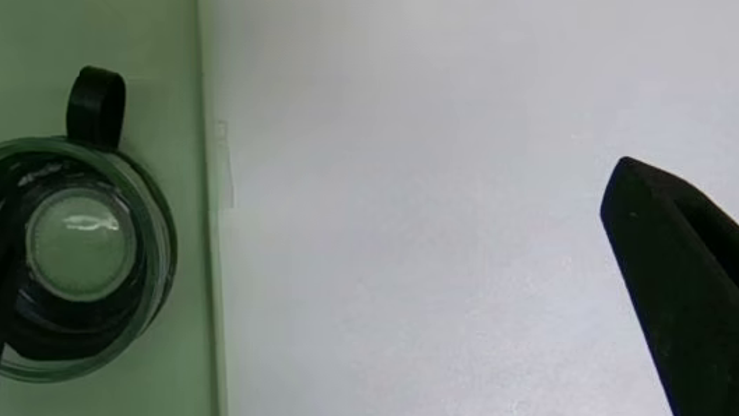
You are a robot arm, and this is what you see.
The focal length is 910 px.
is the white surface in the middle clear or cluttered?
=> The white surface is clear, with nothing sitting on it.
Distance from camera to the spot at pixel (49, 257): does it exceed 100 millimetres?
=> yes
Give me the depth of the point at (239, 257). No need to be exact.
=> 319 millimetres
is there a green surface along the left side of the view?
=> Yes, a green surface runs along the left side.
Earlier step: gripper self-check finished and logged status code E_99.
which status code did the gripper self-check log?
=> The gripper self-check logged E_99.
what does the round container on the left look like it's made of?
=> It looks like clear glass or clear plastic.
